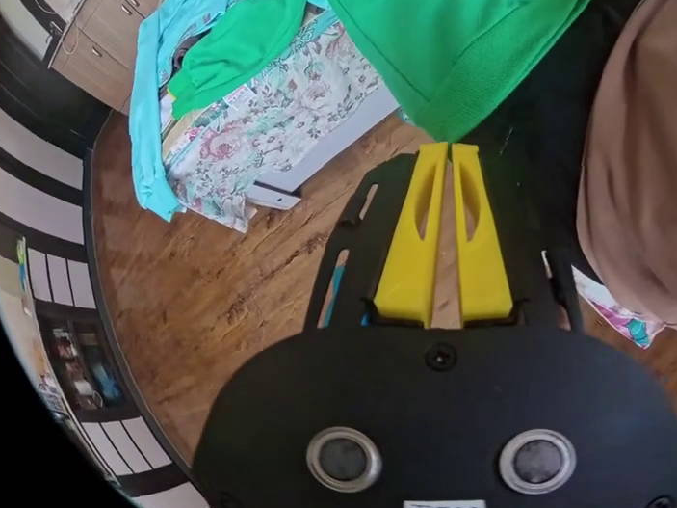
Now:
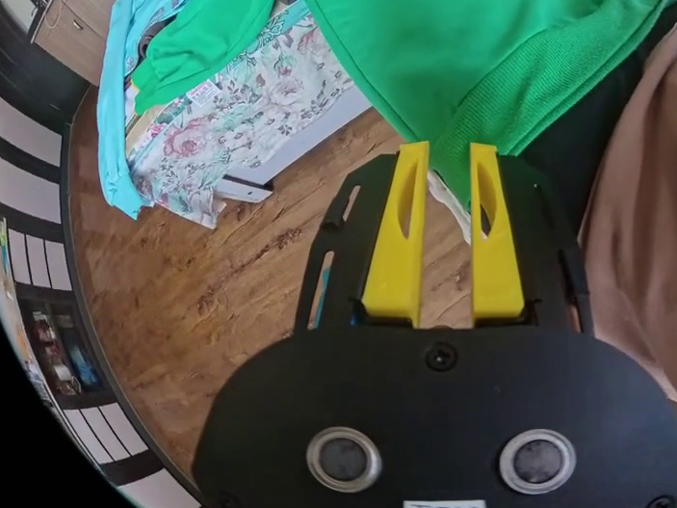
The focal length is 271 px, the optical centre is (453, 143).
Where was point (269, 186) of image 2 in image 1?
[297, 193]
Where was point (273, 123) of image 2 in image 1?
[302, 127]
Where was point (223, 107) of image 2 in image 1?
[258, 111]
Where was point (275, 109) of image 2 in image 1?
[305, 113]
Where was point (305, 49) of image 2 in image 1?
[332, 55]
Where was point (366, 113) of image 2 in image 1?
[388, 118]
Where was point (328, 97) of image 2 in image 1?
[353, 101]
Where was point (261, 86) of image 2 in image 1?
[293, 90]
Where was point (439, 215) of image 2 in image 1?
hidden
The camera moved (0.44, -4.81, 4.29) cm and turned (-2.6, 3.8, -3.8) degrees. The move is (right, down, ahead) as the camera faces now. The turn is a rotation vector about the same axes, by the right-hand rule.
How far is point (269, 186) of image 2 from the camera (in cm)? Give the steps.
Same point in image 1: (297, 193)
Lens distortion: too large to triangulate
Estimated depth ≈ 83.8 cm
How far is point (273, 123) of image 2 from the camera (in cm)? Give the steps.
Same point in image 1: (302, 127)
Lens distortion: too large to triangulate
Estimated depth ≈ 54.5 cm
